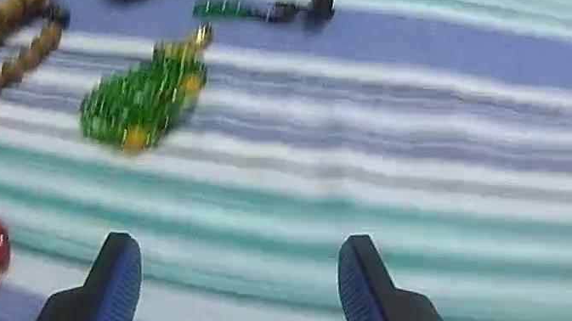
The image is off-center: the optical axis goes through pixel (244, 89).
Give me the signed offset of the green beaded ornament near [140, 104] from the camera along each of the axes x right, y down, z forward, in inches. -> (-1.6, 0.0, 8.8)
